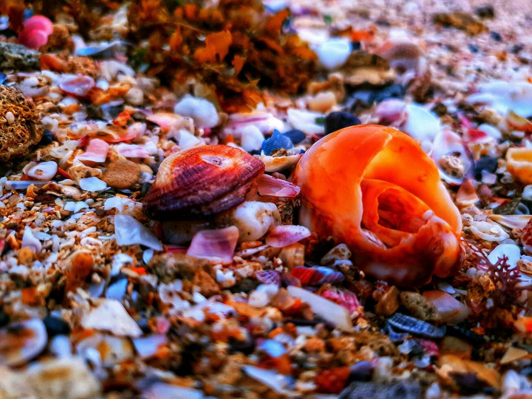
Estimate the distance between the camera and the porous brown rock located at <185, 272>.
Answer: Roughly 3.8 inches from the viewpoint.
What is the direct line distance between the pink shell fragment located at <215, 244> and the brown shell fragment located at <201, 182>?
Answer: They're about 0.4 inches apart.
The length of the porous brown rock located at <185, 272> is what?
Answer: I make the porous brown rock located at <185, 272> about 0.4 inches.
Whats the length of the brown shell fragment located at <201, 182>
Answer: It measures roughly 0.8 inches.
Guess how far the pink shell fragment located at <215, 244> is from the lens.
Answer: 4.0 inches or so.
